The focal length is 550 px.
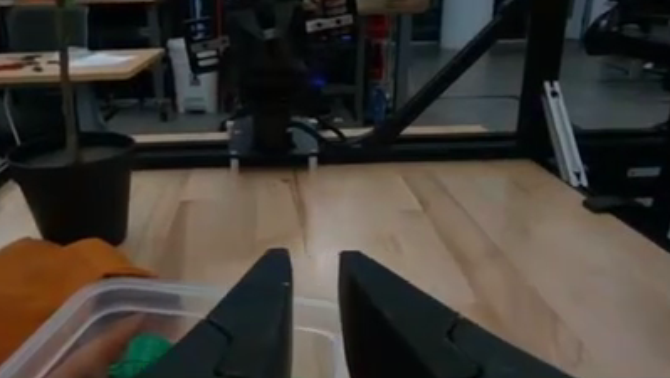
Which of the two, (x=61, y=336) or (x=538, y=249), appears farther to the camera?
(x=538, y=249)

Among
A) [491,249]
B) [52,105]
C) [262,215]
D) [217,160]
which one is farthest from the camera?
[52,105]

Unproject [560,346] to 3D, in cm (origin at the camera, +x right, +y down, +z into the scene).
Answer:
(15.5, 11.0, 40.1)

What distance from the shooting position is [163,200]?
63.1 cm

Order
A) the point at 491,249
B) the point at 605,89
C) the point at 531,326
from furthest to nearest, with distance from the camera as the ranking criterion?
the point at 605,89, the point at 491,249, the point at 531,326

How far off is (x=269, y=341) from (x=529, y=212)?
0.597m

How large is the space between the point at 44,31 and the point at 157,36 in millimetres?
919

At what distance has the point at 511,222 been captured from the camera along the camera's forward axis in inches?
23.54

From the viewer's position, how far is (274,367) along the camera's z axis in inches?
2.56

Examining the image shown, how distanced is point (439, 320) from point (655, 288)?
477 mm

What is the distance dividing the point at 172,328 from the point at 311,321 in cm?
8.9

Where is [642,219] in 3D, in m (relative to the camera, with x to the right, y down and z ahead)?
(0.322, 0.032, 0.616)

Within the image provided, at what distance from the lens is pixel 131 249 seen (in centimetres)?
51.3

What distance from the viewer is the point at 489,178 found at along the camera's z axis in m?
0.730

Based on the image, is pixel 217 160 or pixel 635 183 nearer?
pixel 217 160

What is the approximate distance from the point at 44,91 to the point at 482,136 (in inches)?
89.02

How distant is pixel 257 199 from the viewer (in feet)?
2.109

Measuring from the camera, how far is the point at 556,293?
46.9 centimetres

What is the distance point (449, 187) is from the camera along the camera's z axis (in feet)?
2.274

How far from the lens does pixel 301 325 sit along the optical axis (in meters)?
0.309

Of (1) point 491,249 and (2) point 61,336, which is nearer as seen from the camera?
(2) point 61,336

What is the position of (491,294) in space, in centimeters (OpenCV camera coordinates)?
(12.5, 8.6, 46.2)

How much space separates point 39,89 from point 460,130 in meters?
2.198
